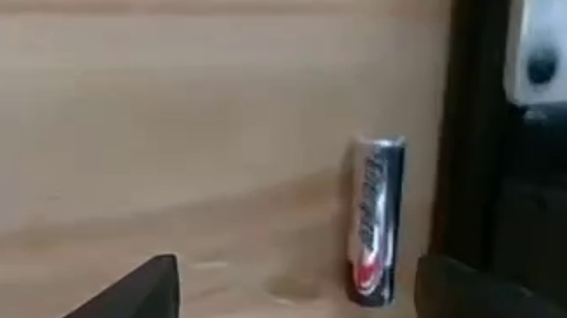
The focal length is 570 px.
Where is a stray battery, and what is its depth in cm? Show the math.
Location: (376, 218)
Opposite edges: (368, 306), (379, 138)
Size in pixels = √((379 − 368)² + (306 − 138)²) = 168 px
True size ≈ 5.1 cm
Distance from the camera = focal length × true size / size in pixels = 570 × 5.1 / 168 = 17.3 cm
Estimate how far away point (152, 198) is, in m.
0.151
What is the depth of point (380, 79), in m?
0.164
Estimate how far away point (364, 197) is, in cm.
16.6
